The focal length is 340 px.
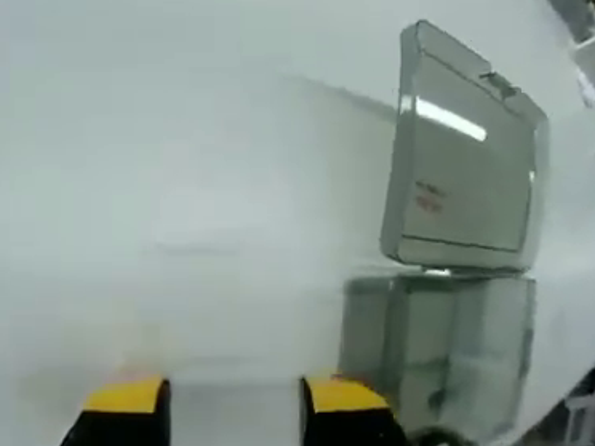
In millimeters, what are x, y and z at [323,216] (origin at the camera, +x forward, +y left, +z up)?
(189, -15, 4)

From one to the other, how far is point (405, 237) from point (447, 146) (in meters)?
0.06

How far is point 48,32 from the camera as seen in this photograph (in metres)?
0.13

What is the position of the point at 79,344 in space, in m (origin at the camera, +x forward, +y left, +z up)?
(0.124, 0.097, -0.056)

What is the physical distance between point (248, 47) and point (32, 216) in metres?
0.15

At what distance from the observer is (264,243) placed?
0.17 metres

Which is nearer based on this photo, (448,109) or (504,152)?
(448,109)

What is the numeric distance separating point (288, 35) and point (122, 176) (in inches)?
5.43

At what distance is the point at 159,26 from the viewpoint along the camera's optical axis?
160 millimetres

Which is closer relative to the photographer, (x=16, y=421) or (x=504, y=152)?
(x=16, y=421)

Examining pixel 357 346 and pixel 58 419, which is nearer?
pixel 58 419

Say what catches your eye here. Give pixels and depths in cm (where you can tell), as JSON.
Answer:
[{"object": "clear fixture box", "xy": [442, 357]}, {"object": "white tabletop", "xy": [71, 152], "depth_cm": 13.3}]

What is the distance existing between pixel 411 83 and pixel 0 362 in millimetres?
241

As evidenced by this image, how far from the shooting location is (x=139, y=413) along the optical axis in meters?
0.07

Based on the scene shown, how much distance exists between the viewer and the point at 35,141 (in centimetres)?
12.5

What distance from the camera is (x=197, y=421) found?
0.475ft

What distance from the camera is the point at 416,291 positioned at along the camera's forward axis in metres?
0.21

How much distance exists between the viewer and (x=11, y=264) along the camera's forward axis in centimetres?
11.4
